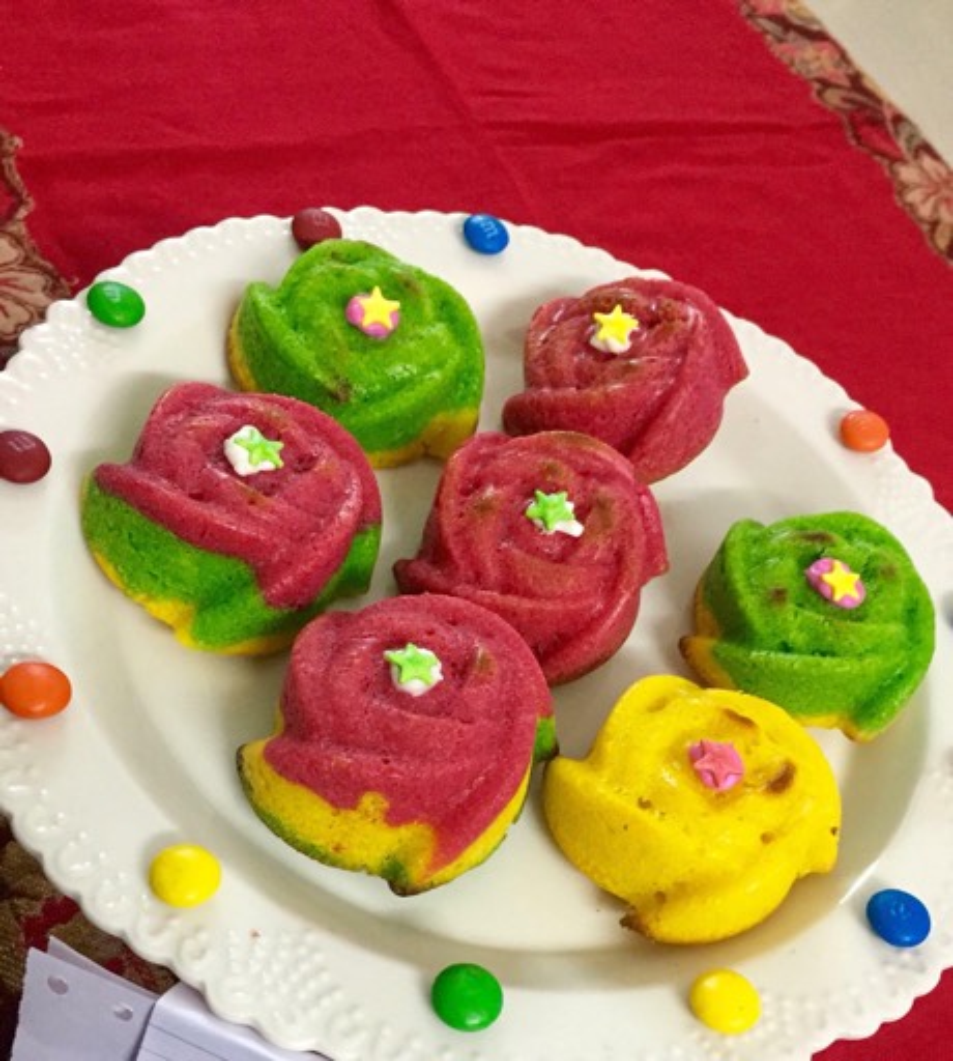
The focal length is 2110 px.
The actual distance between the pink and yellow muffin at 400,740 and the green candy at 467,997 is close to 2 inches.
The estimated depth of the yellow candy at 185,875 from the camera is 15 inches.
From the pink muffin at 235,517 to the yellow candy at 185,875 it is 3 inches.
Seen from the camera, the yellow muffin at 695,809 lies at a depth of 16 inches.
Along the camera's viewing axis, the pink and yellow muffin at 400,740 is 16 inches out.
